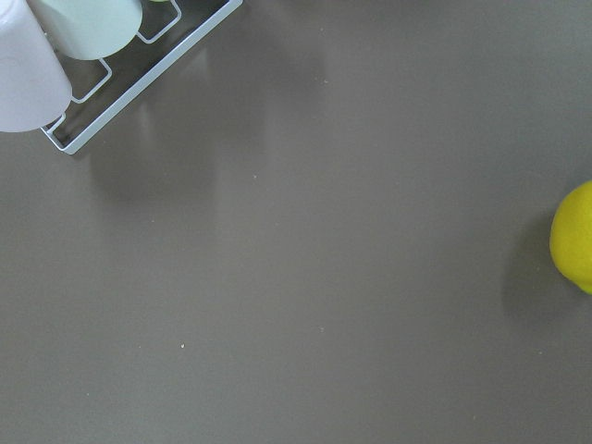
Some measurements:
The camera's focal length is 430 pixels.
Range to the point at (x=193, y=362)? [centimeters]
The depth is 37.7cm.
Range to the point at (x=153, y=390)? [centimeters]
The depth is 37.6cm.
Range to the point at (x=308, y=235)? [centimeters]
The depth is 38.2cm.
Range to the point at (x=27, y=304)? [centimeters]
The depth is 39.4cm.
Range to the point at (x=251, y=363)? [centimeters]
The depth is 37.3cm.
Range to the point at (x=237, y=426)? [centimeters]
The depth is 36.7cm.
